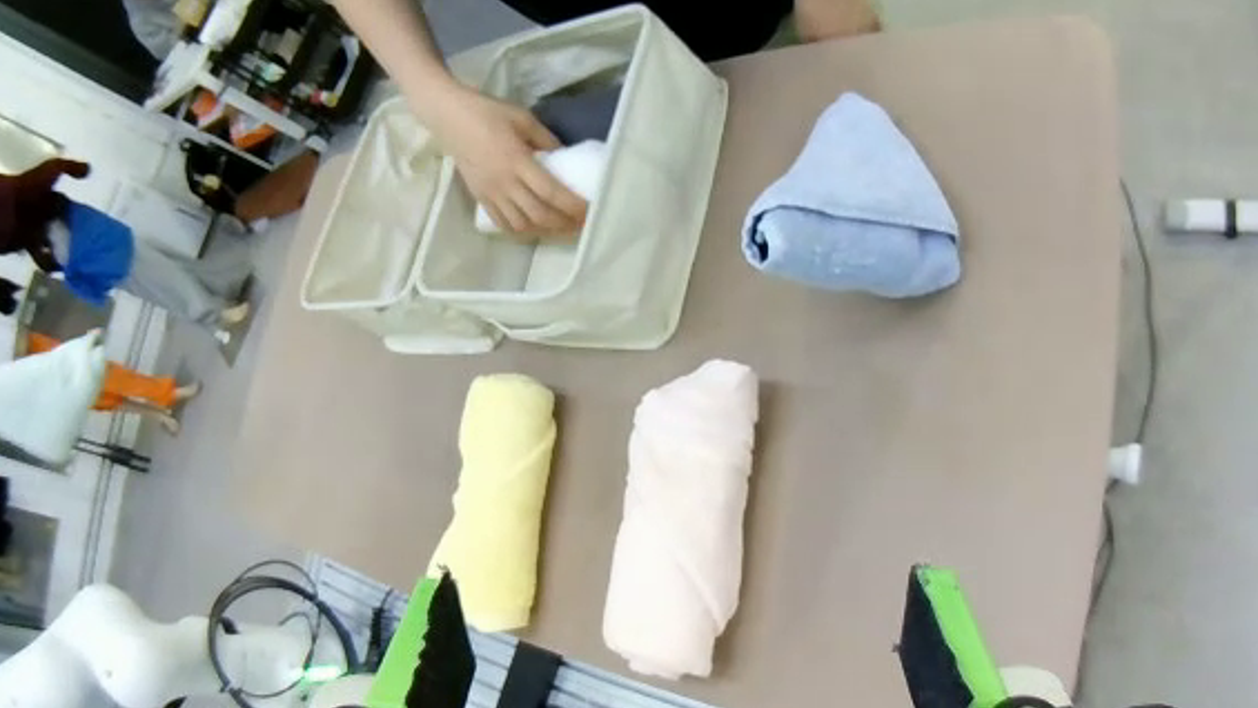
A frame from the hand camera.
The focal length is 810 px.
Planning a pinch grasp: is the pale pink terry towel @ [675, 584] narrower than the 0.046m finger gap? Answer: No
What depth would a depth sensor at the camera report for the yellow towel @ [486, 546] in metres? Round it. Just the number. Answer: 0.68
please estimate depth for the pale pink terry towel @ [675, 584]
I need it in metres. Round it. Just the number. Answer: 0.57
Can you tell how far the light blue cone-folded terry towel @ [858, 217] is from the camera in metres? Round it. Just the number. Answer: 0.51
